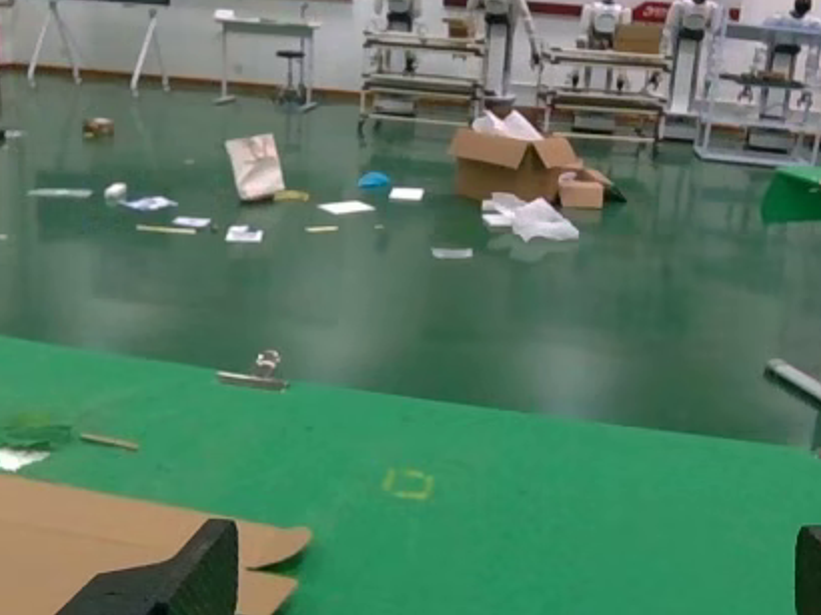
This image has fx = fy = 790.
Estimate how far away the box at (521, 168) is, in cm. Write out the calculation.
Real size ≈ 58.4 cm
Edge pixels: (458, 163), (563, 172)
Size in the image = √((563 - 458)² + (172 - 163)²) = 105 px
Distance from the camera = focal length × real size / size in the image = 790 × 58.4 / 105 = 439.4 cm
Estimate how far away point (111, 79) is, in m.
6.960
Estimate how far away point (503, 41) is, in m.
6.010
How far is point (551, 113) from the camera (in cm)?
607.8
